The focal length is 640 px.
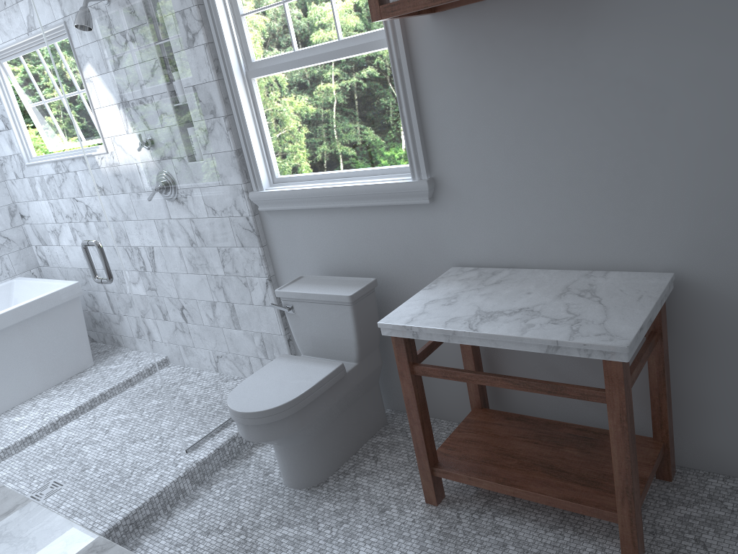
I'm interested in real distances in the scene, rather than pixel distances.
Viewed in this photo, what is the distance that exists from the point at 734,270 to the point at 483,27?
1.12m

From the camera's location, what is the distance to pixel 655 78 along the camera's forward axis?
1.91 m

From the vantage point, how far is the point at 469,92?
227cm

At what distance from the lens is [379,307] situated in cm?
291

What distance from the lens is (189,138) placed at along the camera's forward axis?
5.82 meters

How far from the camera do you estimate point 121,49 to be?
5.89 metres

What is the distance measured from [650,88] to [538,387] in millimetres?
964

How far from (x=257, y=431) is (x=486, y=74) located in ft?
5.10

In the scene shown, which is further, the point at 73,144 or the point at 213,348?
the point at 73,144

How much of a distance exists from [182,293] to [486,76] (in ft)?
12.9

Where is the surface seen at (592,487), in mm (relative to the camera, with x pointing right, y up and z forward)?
(725, -683, 2078)

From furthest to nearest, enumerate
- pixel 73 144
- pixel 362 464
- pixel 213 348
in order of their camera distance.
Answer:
1. pixel 73 144
2. pixel 213 348
3. pixel 362 464

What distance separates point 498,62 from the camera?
2168mm

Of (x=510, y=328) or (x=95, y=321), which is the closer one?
(x=510, y=328)

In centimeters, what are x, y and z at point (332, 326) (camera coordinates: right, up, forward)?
(-16, -21, 275)

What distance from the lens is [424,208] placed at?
2566mm

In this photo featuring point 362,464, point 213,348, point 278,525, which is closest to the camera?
point 278,525

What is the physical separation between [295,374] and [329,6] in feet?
43.3

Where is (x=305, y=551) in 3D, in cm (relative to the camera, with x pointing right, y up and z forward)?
(-23, -99, 231)

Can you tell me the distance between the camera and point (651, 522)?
2.11m

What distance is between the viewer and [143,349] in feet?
18.4

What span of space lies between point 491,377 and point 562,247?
0.58m

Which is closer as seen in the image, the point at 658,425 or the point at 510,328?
the point at 510,328
